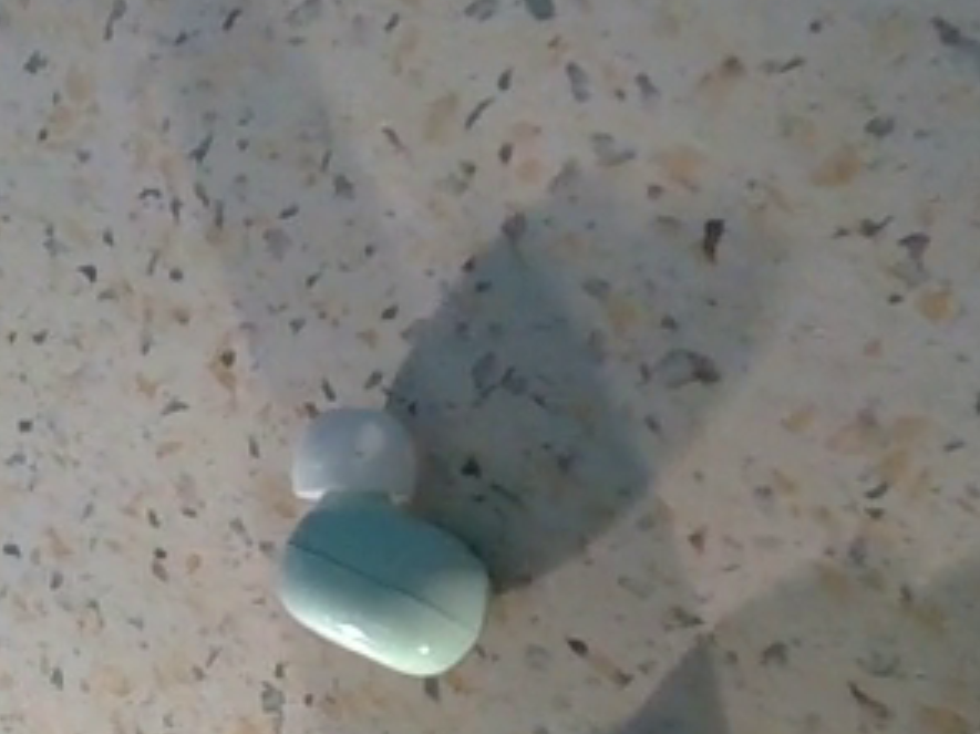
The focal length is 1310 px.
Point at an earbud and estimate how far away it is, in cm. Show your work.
Pixel: (390, 586)
Edge pixels: (300, 443), (435, 673)
Size in pixels = sqrt((435 - 300)^2 + (673 - 443)^2) = 267 px
Physical size ≈ 2.6 cm
Depth = focal length * physical size / size in pixels = 1310 * 2.6 / 267 = 12.8 cm
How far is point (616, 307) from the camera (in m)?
0.122
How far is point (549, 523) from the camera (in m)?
0.127
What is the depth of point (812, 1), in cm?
11.2
